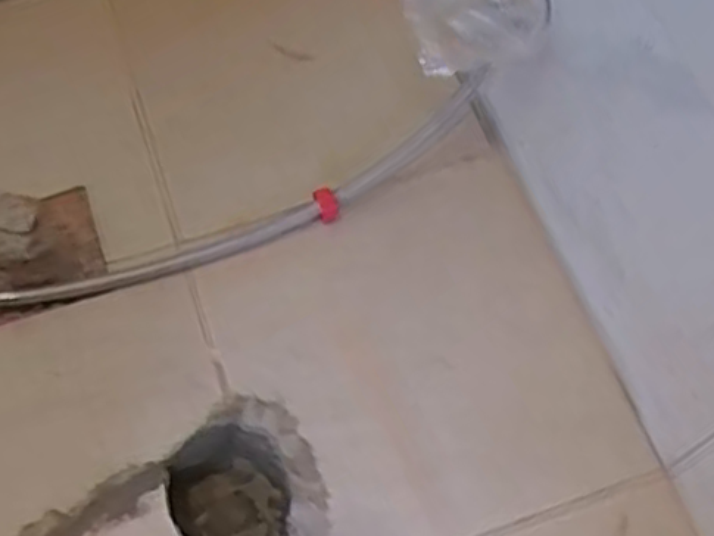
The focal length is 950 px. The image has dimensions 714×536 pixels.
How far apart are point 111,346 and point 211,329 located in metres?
0.081

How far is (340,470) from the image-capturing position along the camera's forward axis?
0.706 meters

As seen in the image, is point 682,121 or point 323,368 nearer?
point 682,121

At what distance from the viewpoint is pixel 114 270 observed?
0.764m

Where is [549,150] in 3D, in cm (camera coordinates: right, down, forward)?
(14.0, -8.5, 69.1)

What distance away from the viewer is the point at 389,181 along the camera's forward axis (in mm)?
799

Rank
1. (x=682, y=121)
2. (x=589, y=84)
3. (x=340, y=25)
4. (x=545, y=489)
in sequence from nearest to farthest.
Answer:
(x=682, y=121)
(x=589, y=84)
(x=545, y=489)
(x=340, y=25)

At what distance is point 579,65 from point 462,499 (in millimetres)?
317

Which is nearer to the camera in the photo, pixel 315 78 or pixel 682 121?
pixel 682 121

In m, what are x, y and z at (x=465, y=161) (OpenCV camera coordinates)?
(0.092, -0.090, 0.804)

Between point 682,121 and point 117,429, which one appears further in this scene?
point 117,429

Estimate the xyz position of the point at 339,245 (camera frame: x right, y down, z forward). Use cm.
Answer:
(-1.5, -1.9, 78.5)

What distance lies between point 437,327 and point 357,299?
2.73 inches

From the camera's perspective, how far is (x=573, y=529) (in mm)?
678

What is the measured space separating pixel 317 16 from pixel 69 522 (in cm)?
51.8

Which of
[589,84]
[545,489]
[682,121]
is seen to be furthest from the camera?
[545,489]

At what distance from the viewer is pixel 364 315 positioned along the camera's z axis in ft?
2.512

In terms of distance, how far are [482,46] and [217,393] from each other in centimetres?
32.1

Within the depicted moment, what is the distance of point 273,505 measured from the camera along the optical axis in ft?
2.467

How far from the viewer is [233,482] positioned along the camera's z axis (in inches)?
29.57

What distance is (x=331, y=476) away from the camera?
703mm

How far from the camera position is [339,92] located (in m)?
0.998

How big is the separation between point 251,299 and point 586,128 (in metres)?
0.294
